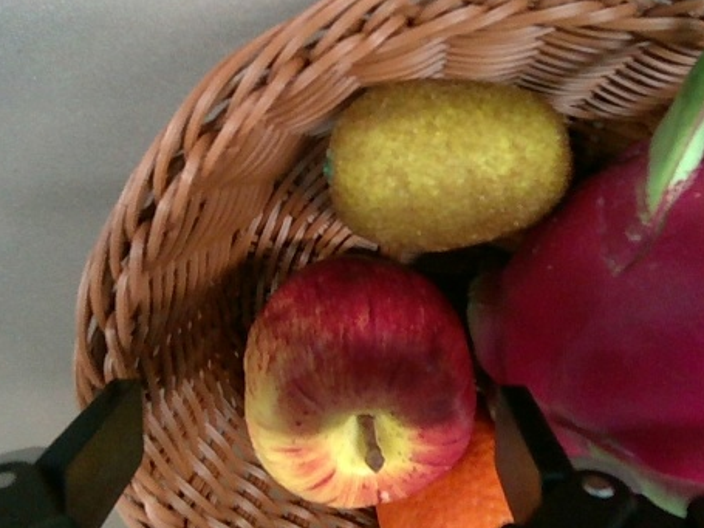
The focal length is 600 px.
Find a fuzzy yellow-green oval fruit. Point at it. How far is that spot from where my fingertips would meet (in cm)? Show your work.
Where the fingertips would meet: pixel (320, 419), depth ≈ 16.4 cm
Fuzzy yellow-green oval fruit: pixel (440, 163), depth ≈ 14.4 cm
Forward = object depth - fingertip depth = 14.4 - 16.4 = -2.0 cm
Right of the fingertips ≈ 3.0 cm
Down from the fingertips ≈ -6.9 cm
Distance = √(forward² + right² + down²) = √((-2.0)² + 3.0² + (-6.9)²) = 7.8 cm
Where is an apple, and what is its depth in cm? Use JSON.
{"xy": [358, 363], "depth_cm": 15.4}
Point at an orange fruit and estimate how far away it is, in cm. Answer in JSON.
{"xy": [447, 519], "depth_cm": 17.9}
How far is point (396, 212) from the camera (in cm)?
15.0
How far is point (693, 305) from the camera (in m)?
0.121
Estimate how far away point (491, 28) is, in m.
0.143
